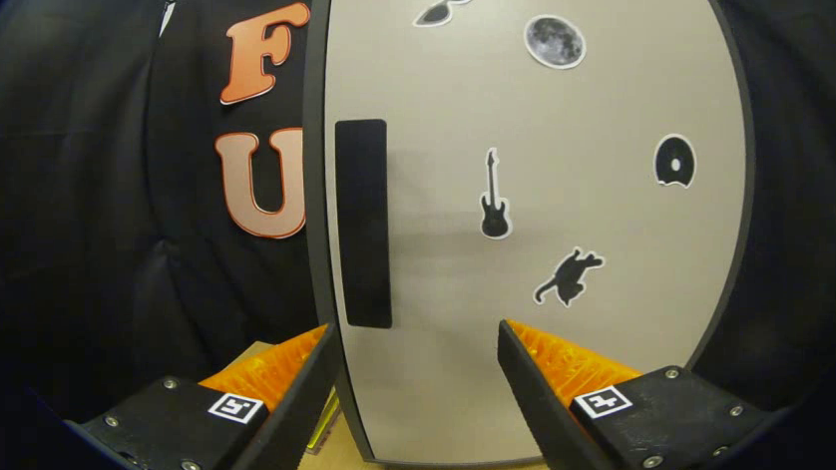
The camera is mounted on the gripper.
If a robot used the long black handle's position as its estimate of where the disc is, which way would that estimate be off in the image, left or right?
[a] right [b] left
b
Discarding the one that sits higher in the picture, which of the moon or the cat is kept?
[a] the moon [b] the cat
b
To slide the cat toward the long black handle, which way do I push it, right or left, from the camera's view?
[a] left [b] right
a
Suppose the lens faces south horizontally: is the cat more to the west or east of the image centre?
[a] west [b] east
a
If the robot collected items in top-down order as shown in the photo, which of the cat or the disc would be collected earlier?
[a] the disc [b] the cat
a
